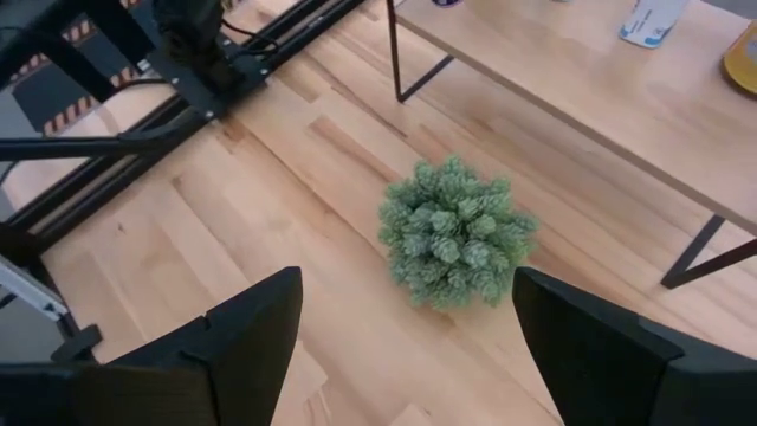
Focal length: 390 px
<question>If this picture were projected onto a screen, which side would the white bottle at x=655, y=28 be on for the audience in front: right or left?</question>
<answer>right</answer>
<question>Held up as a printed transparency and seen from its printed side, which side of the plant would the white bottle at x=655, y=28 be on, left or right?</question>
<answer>right</answer>
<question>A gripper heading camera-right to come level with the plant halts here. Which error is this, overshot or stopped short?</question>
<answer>stopped short</answer>
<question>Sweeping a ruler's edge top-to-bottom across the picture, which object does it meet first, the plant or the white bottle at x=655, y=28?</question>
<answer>the white bottle</answer>
